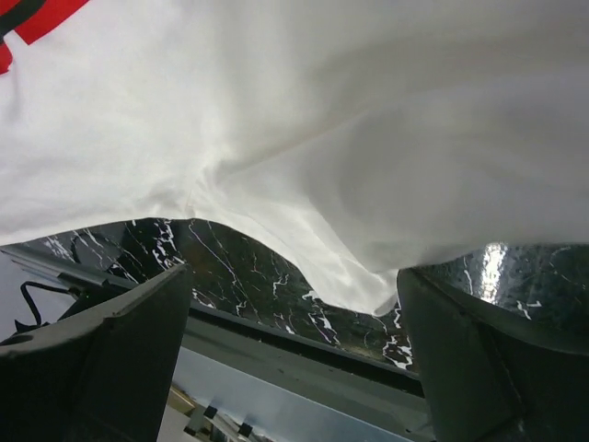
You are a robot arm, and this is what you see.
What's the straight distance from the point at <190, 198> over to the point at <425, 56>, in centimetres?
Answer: ~16.5 centimeters
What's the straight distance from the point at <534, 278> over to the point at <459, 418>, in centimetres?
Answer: ~10.7 centimeters
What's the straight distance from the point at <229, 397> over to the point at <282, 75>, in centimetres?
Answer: ~67.8 centimeters
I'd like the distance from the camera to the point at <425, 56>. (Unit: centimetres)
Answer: ~12.5 centimeters
